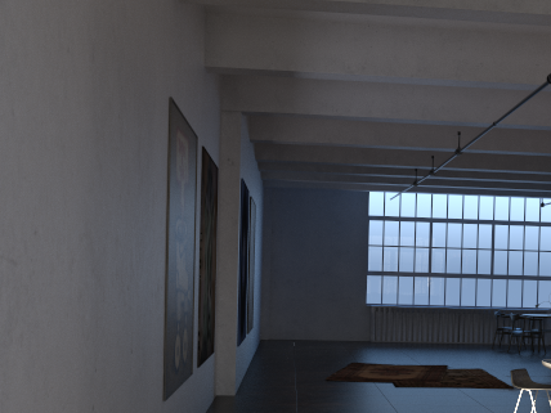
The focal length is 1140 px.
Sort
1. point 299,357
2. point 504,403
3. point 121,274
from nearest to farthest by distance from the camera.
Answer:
point 121,274 < point 504,403 < point 299,357

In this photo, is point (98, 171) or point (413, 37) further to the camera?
point (413, 37)

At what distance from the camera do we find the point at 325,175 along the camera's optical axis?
23736mm

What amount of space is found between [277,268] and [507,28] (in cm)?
1646

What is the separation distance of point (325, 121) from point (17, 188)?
13467 millimetres

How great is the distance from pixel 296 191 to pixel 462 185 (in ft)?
16.2

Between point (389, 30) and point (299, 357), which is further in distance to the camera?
point (299, 357)

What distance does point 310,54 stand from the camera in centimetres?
1134

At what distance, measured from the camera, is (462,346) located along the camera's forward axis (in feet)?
83.6

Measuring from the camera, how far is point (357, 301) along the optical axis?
88.9 ft

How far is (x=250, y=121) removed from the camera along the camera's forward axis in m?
17.1

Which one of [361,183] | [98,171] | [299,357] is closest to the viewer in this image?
[98,171]

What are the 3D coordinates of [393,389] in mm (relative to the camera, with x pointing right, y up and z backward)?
(1563, -2451, -15177)

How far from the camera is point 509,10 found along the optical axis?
8402 mm

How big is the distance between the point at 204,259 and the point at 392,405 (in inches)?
123

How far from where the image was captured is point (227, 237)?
46.7 ft

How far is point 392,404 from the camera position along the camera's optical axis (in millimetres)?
13269

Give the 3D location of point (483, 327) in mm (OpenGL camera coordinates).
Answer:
(4935, -2869, -26838)

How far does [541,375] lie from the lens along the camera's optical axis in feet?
58.7

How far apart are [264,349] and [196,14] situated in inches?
540

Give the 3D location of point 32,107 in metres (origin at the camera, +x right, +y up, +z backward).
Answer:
(-0.79, 0.32, -4.00)

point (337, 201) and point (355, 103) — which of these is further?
point (337, 201)

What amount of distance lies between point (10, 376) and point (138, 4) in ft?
10.8
